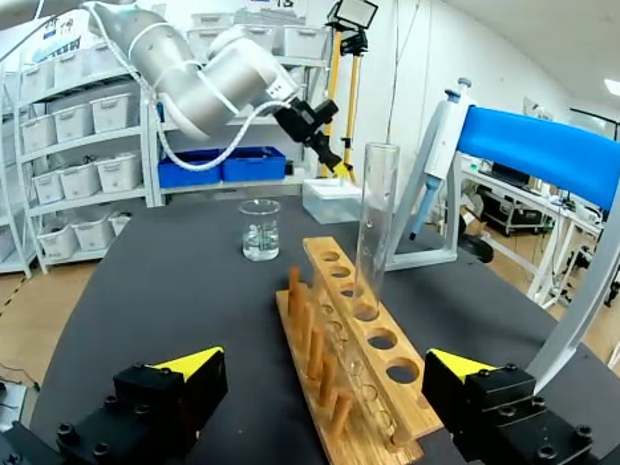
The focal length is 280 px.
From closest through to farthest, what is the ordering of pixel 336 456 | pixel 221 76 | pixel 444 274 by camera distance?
pixel 336 456
pixel 221 76
pixel 444 274

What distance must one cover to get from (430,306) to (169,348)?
1.077 ft

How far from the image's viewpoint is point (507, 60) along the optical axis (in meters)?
2.548

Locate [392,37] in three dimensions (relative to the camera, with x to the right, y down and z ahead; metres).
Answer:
(0.749, -1.900, 2.145)

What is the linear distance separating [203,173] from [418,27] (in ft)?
8.271

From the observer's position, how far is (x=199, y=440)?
0.166m

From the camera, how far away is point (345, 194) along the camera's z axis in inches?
22.76

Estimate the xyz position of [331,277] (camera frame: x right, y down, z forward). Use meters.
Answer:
(0.019, 0.040, 0.249)

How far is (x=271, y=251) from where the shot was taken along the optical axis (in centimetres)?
43.9

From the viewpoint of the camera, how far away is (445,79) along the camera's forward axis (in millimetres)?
2473

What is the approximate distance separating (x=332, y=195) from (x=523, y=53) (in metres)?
4.471

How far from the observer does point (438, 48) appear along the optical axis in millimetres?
2304

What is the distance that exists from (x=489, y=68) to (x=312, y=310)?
3856mm

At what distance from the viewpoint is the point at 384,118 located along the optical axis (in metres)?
2.480

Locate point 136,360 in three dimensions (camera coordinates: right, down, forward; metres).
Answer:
(-0.187, 0.130, 0.231)

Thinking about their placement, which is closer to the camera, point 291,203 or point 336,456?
point 336,456

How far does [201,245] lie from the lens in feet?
1.572

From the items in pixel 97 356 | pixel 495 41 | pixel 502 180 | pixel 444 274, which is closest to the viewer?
pixel 97 356

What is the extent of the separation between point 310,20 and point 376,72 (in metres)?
0.787

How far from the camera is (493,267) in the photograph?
2010 mm

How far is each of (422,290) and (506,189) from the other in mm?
1661

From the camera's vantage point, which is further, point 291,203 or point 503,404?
point 291,203

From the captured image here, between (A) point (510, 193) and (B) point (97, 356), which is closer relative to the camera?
(B) point (97, 356)
